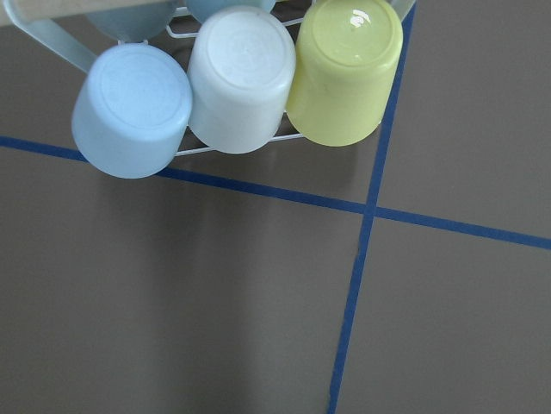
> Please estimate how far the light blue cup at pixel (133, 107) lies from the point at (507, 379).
40.9 cm
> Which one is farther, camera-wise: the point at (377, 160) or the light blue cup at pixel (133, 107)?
The point at (377, 160)
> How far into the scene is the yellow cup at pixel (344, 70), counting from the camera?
21.9 cm
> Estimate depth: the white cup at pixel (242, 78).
21.9 cm
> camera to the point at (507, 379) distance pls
38.4 cm
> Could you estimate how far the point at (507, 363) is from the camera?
38.3 cm
